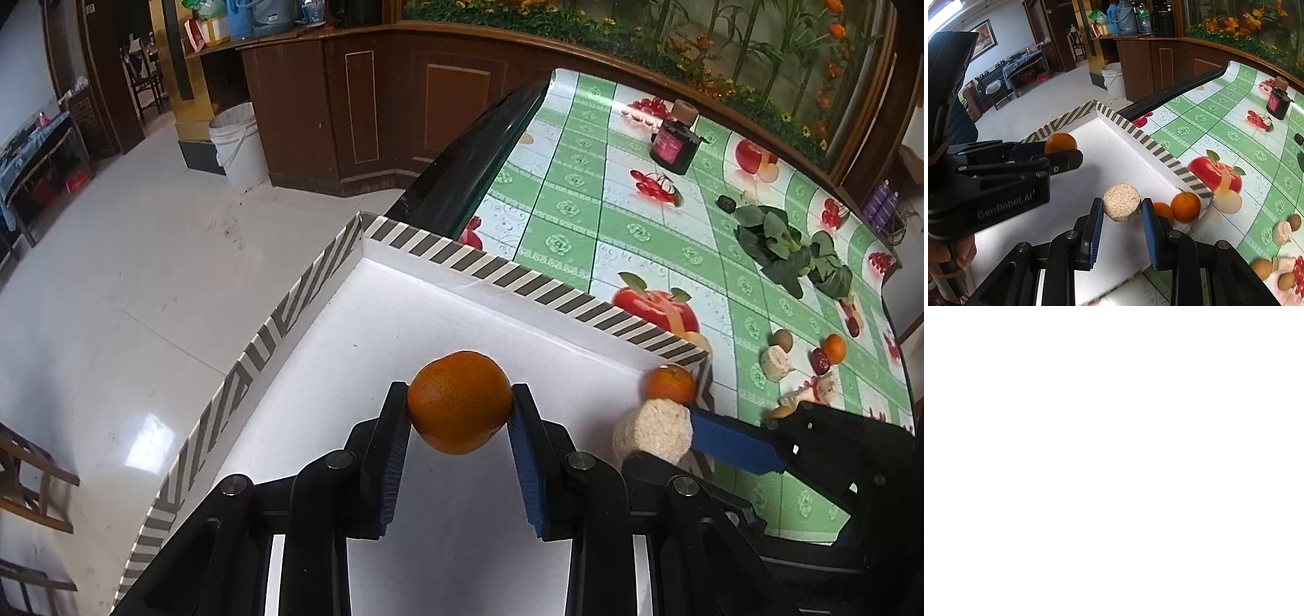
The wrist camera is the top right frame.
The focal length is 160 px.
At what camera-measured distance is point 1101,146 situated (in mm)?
237

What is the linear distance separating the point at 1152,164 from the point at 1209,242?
11.7cm

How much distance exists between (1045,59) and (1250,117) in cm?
387.0

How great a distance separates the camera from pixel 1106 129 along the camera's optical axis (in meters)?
0.260

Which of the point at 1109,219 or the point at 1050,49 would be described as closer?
the point at 1109,219

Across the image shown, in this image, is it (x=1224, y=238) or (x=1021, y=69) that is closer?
(x=1224, y=238)

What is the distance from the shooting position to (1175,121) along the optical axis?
26.6 centimetres

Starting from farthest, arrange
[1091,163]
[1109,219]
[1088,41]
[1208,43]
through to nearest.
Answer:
[1088,41], [1208,43], [1091,163], [1109,219]

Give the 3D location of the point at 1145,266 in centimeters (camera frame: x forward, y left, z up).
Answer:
(10.3, -2.3, -8.8)

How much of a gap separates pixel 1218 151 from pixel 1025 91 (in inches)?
153.19

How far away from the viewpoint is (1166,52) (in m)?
1.102

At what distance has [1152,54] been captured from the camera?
1.147 metres

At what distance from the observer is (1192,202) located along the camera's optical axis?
137 millimetres

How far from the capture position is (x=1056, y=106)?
209.1cm

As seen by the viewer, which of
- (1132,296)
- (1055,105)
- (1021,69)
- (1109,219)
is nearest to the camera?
(1132,296)

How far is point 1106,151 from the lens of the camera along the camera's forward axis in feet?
0.756

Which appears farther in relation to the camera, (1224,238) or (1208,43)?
(1208,43)

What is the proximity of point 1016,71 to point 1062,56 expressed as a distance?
1055mm

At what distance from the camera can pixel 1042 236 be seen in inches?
6.30

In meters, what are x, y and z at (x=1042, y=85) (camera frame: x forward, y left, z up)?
(3.034, 1.589, 1.469)

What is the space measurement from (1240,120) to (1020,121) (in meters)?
2.533

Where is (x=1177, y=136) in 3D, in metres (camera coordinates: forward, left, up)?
(0.244, -0.097, 0.028)

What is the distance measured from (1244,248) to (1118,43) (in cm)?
165.2
